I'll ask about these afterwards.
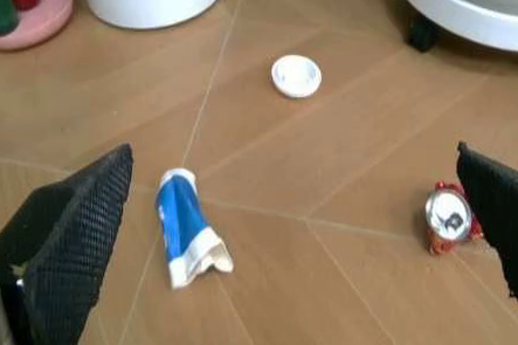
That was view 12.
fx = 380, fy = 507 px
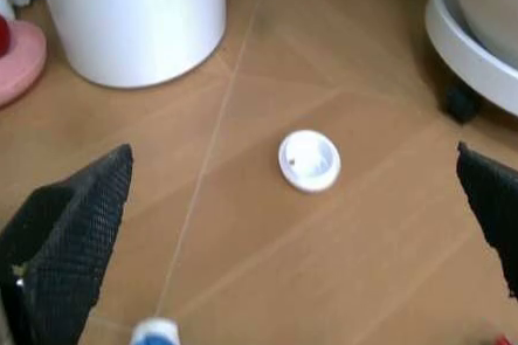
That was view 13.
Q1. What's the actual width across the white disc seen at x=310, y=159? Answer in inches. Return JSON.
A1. {"value_in": 3.7}

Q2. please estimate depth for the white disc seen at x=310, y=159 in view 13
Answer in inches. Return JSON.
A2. {"value_in": 22.5}

